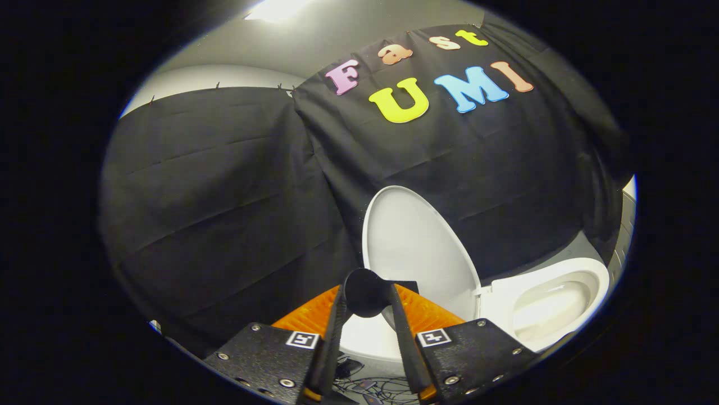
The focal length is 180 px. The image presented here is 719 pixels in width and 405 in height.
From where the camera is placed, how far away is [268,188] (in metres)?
0.825

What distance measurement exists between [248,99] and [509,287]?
1.631m

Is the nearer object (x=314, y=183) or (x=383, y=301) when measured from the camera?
(x=383, y=301)

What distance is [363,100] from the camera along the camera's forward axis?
870 mm

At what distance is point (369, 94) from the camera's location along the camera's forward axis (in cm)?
84.7

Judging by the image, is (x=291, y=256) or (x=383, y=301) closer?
(x=383, y=301)

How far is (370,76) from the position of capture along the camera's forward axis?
80.6 centimetres

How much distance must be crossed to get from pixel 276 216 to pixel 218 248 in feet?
1.144

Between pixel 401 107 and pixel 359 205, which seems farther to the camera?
pixel 359 205

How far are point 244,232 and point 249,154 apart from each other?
0.445 m

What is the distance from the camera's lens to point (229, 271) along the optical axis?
1.919 feet

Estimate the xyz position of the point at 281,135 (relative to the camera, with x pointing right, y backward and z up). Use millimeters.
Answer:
(-501, -930, 503)

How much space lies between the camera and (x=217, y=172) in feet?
2.035

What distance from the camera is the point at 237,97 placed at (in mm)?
709

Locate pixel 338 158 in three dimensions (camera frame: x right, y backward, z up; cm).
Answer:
(-16.1, -102.1, 34.2)

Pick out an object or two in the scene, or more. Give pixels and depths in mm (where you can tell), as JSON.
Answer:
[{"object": "bowl", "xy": [553, 301]}, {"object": "black cloth wall", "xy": [224, 197], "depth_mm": 640}, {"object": "lid", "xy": [415, 247]}]

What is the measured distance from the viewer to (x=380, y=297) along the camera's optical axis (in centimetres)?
13.5

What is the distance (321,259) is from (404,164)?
0.732 m
